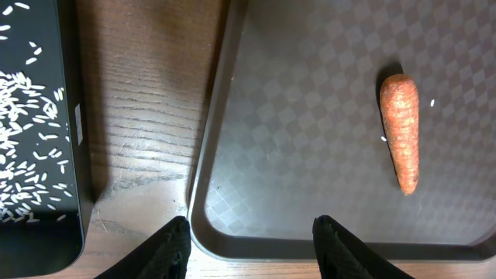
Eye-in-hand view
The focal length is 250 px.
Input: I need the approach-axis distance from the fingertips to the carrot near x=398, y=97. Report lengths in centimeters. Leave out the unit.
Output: 11.5
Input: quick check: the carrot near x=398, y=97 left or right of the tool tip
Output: right
